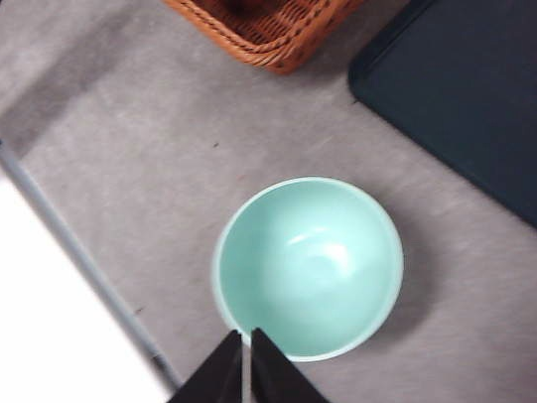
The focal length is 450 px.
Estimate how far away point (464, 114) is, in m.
0.335
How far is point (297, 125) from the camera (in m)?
0.380
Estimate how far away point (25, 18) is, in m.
0.534
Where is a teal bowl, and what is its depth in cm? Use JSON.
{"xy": [308, 267], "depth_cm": 33.2}
